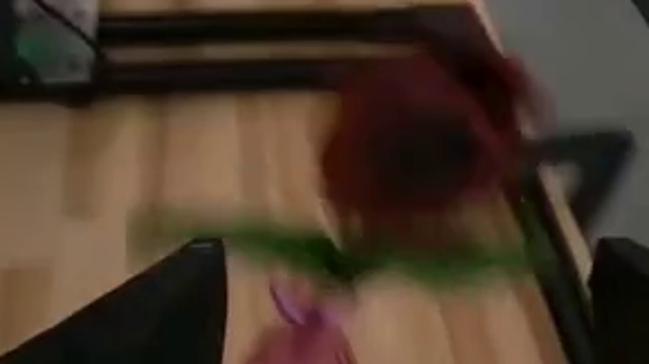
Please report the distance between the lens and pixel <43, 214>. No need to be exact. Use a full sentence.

The depth of pixel <43, 214> is 46 centimeters.

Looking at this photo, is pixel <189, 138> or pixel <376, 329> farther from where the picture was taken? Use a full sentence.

Of pixel <189, 138> and pixel <376, 329>, the one sitting further away is pixel <189, 138>.

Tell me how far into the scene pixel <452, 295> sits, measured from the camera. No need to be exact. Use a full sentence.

The distance from the camera to pixel <452, 295> comes out to 45 centimeters.

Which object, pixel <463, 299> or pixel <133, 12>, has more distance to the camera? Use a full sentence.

Measured from the camera, the farther of pixel <463, 299> and pixel <133, 12> is pixel <133, 12>.

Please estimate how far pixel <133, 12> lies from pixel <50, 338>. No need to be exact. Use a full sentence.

A string stretched from pixel <133, 12> to pixel <50, 338> would measure 52 centimeters.

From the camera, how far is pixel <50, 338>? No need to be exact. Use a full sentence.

Pixel <50, 338> has a depth from the camera of 7 centimeters.

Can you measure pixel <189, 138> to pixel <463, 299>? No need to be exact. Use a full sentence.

Measured in 3D, the distance from pixel <189, 138> to pixel <463, 299> is 21 centimeters.

